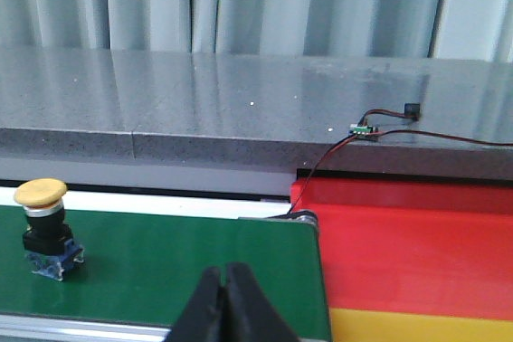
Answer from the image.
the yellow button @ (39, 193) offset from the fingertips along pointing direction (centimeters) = 21.8
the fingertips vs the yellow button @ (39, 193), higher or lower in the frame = lower
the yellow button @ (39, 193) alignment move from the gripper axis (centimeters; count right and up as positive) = (-14.3, -6.0)
